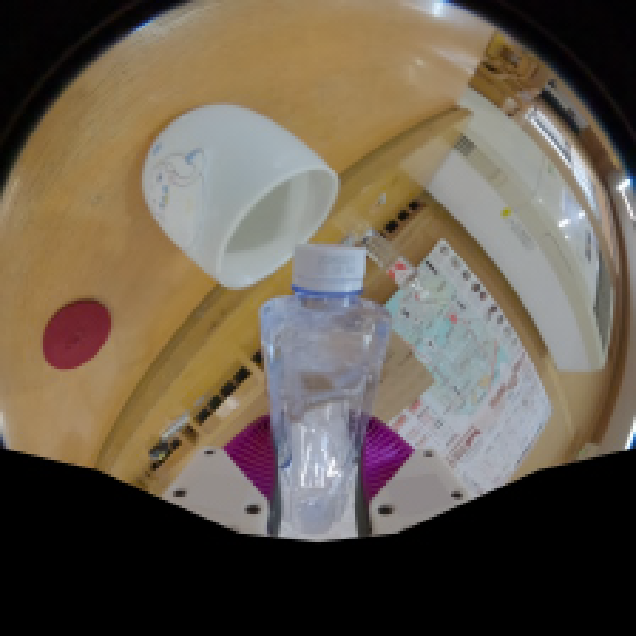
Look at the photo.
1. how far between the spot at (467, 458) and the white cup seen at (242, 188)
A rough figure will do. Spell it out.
one hundred seventeen centimetres
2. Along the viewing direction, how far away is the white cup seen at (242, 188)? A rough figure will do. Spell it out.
eight centimetres
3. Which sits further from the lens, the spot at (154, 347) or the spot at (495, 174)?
the spot at (495, 174)
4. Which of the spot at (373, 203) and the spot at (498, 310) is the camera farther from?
the spot at (498, 310)
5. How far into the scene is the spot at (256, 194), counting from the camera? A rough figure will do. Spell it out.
eight centimetres
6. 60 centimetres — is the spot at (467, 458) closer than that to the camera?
nope
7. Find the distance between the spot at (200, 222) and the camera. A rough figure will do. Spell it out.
nine centimetres
